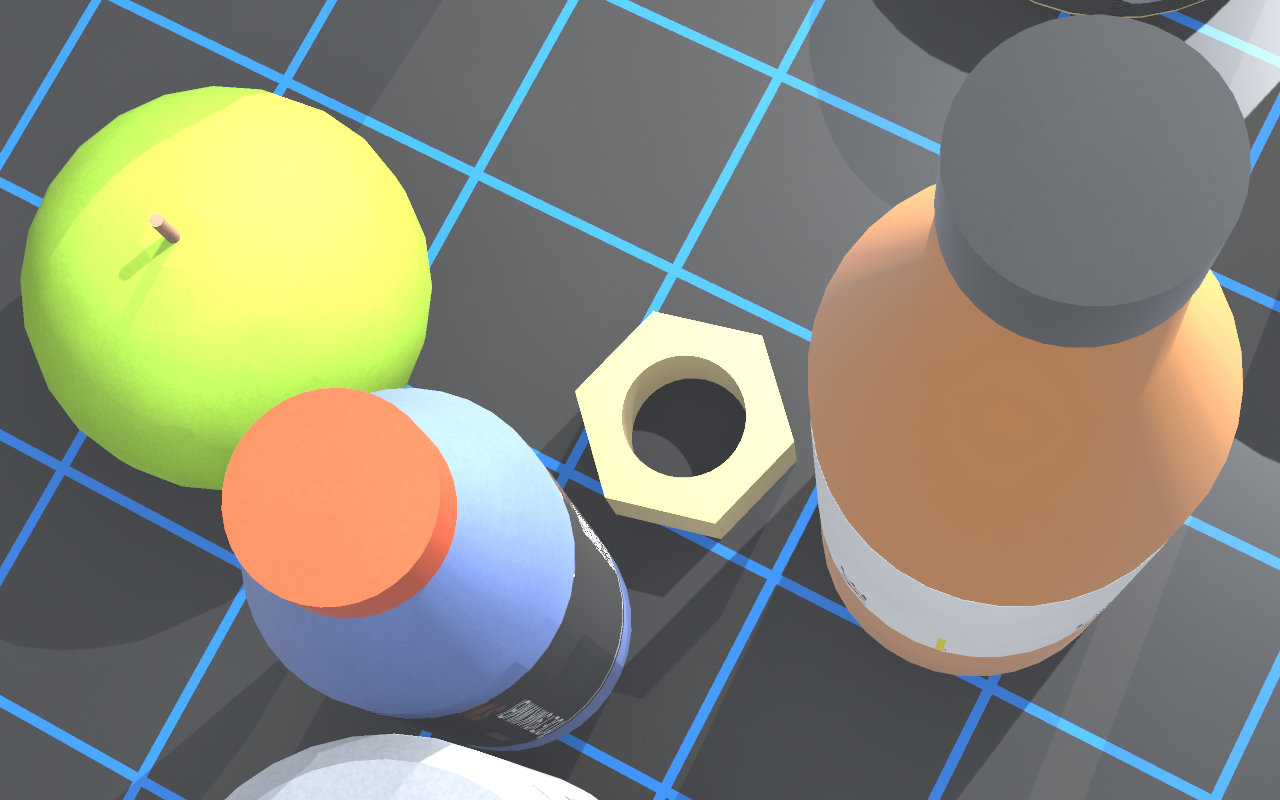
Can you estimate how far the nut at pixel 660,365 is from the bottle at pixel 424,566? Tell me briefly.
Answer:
Somewhere around 14.5 centimeters.
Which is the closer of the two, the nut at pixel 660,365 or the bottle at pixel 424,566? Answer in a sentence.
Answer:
The nearer one is the bottle.
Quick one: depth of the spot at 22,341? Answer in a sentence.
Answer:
That's 46.6 centimeters.
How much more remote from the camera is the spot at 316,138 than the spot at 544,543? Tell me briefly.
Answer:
7.4 centimeters, approximately.
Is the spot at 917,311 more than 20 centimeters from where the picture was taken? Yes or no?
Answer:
Yes.
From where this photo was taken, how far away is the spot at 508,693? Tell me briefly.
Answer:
Close to 35.2 centimeters.
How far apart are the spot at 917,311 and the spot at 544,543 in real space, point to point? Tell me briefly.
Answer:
Close to 8.9 centimeters.
